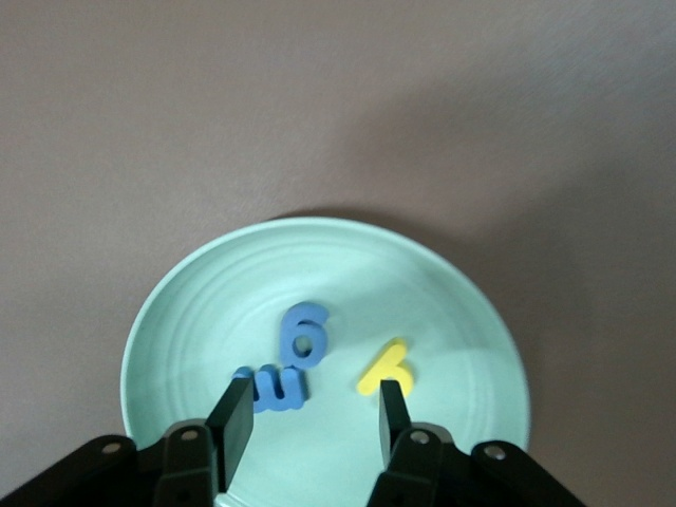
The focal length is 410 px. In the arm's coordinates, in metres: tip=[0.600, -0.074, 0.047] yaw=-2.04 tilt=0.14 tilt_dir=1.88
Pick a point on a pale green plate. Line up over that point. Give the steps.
Pale green plate: pixel (157, 317)
Going straight down, the gripper lands at: (331, 359)
Error right in the image ≈ -0.085 m
Error up in the image ≈ 0.026 m
Image right, in the arm's axes = (cos(yaw), sin(yaw)) = (cos(-2.04), sin(-2.04)) = (-0.452, -0.892)
Image up, in the arm's axes = (-sin(yaw), cos(yaw)) = (0.892, -0.452)
Move = error right × image right + error up × image up = -0.085 × (-0.452, -0.892) + 0.026 × (0.892, -0.452) = (0.062, 0.064) m
New position = tip + move = (0.600, -0.074) + (0.062, 0.064) = (0.662, -0.010) m
Distance to move = √(0.062² + 0.064²) = 0.089 m
Lined up to begin with (within 0.02 m)? 0.089 ≥ 0.02, so no
